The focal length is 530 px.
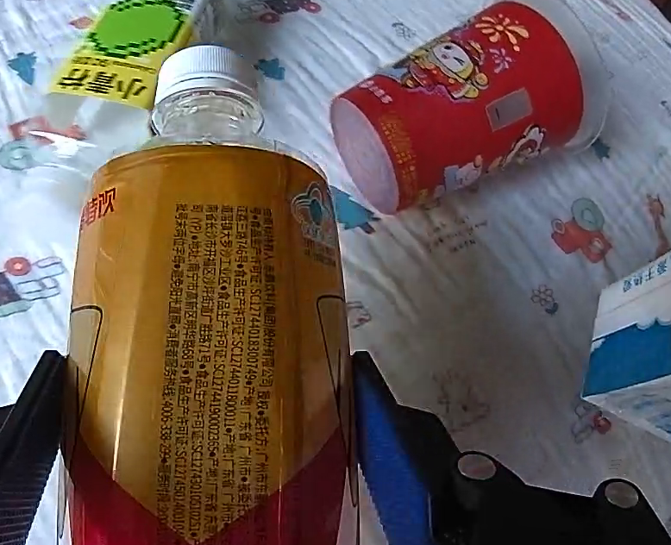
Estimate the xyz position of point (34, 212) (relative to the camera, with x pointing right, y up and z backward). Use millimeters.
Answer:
(-136, 26, -213)

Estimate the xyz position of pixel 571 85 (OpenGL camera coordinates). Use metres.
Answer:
(0.109, 0.077, -0.210)

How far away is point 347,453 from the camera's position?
0.10 meters

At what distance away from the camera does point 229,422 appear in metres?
0.09

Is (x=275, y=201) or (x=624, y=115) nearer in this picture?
(x=275, y=201)

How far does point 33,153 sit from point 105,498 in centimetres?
20.4

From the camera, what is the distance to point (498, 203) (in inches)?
10.33

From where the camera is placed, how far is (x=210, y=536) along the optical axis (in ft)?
0.28

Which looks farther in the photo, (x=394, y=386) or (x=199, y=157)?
(x=394, y=386)

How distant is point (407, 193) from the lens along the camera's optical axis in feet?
0.69

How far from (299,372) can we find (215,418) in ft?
0.06

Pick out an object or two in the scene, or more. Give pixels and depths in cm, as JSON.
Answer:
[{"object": "bottle", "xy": [208, 428], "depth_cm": 8.9}]

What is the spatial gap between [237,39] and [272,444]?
253 mm

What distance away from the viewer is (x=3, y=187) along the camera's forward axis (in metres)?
0.21

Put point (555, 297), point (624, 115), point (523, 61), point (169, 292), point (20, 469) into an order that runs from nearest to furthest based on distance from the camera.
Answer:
1. point (20, 469)
2. point (169, 292)
3. point (523, 61)
4. point (555, 297)
5. point (624, 115)

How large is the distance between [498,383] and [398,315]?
55mm

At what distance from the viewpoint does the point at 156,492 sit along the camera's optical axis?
3.32 inches

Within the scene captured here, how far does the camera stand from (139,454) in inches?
3.38
